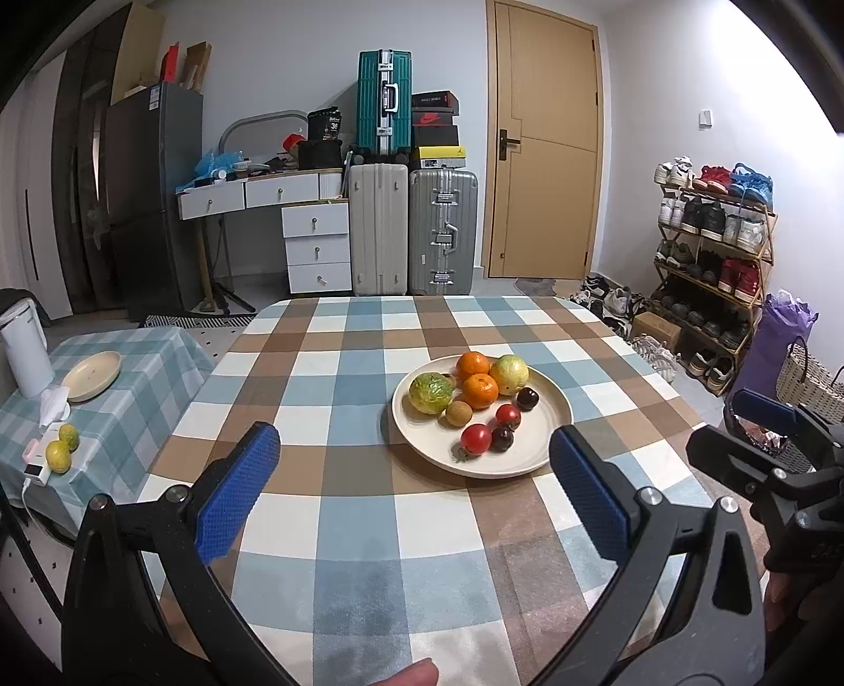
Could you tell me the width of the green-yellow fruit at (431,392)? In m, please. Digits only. 0.053
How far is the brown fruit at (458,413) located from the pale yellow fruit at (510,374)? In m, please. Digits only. 0.094
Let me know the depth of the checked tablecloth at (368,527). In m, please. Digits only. 0.254
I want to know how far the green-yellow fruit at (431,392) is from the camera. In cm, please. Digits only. 37.5
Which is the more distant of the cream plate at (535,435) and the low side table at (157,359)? low side table
